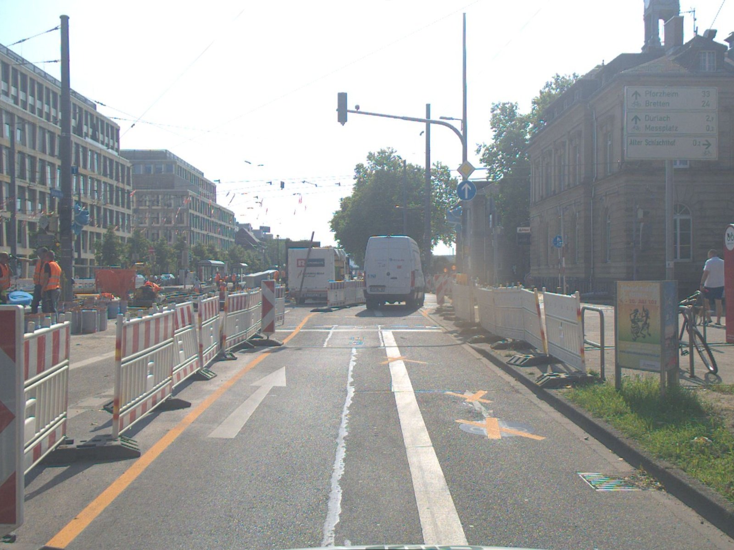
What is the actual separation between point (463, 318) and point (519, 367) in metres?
11.3

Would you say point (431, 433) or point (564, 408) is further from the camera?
point (564, 408)

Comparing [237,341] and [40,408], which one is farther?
[237,341]

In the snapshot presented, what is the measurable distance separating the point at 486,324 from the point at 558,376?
8.70 metres

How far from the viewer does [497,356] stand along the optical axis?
12.3 m

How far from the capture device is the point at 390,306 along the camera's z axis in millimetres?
28719

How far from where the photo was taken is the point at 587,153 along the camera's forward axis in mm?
41014

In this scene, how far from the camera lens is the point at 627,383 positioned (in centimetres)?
794

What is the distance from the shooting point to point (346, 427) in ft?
23.3

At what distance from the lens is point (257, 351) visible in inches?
531

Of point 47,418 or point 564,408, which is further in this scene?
point 564,408

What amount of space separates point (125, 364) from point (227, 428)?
51.2 inches

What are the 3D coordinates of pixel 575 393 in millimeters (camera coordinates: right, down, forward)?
(2306, 1249, 8148)

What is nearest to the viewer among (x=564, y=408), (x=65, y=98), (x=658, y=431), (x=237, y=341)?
(x=658, y=431)

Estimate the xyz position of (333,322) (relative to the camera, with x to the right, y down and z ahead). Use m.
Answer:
(-0.94, 1.29, 20.88)

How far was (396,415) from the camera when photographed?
7.78 meters

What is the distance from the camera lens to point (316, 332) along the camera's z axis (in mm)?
17824

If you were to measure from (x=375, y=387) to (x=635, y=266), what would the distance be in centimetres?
2711

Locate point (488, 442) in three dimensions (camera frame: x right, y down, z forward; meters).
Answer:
(1.07, 1.41, 6.52)

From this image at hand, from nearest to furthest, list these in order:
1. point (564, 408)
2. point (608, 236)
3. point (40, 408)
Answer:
point (40, 408), point (564, 408), point (608, 236)

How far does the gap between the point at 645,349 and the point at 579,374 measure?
62.1 inches

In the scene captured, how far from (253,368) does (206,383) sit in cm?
150

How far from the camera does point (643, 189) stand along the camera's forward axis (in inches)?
1390
